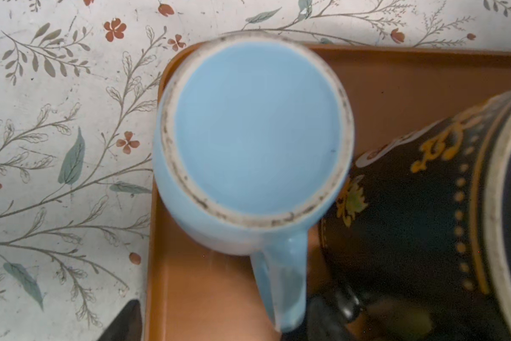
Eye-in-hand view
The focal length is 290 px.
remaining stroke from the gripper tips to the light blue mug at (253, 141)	1.6 centimetres
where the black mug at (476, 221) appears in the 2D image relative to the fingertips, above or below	Above
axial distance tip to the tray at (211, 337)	4.2 centimetres
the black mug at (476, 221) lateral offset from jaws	Right: 7.0 centimetres
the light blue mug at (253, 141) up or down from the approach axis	Up
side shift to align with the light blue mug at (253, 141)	Right: 1.0 centimetres
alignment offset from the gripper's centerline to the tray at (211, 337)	Left: 0.6 centimetres, down: 7.6 centimetres
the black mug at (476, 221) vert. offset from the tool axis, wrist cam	Up: 3.7 centimetres
